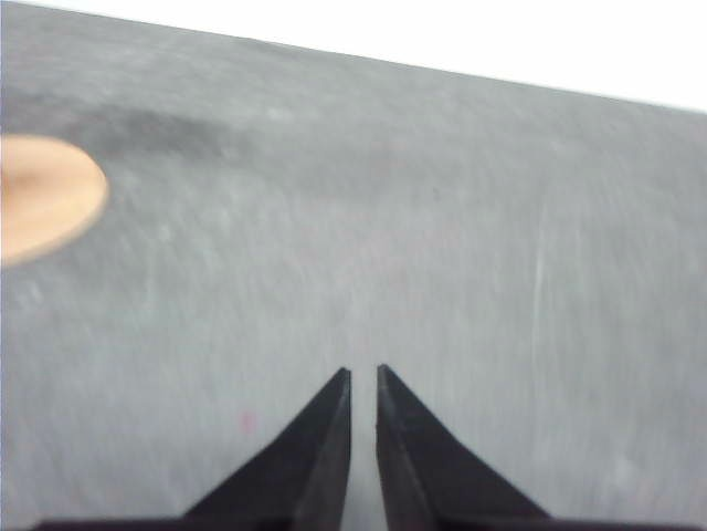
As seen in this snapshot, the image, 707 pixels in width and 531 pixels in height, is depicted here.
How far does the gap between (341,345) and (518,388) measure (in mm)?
104

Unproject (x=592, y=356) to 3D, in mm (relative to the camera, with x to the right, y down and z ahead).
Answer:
(141, 57, 309)

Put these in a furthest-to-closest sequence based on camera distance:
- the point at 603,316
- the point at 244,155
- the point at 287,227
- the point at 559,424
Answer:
the point at 244,155 > the point at 287,227 > the point at 603,316 > the point at 559,424

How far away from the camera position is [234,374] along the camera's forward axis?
271 mm

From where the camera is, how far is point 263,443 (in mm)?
244

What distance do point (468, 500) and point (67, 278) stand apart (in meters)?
0.313

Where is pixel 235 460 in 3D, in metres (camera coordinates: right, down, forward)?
(-0.060, 0.092, 0.236)

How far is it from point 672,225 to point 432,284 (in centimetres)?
23.9

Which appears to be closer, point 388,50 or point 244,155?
point 244,155

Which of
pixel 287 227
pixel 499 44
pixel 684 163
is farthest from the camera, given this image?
pixel 499 44

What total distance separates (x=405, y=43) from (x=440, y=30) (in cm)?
4.5

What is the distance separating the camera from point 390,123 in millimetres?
518

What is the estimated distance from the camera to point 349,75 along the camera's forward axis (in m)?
0.600

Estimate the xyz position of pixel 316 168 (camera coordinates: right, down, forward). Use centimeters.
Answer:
(-4.1, -8.4, 43.9)

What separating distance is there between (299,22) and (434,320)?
48.3 centimetres

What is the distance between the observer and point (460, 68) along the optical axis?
64.6cm

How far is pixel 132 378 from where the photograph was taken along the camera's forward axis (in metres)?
0.263

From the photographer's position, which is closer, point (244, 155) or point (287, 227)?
point (287, 227)

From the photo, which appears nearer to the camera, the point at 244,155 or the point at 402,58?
the point at 244,155

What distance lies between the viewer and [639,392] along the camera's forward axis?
0.292 meters

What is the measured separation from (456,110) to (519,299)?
296 mm

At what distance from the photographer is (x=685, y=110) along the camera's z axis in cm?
63.2

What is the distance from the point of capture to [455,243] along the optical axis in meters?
0.379
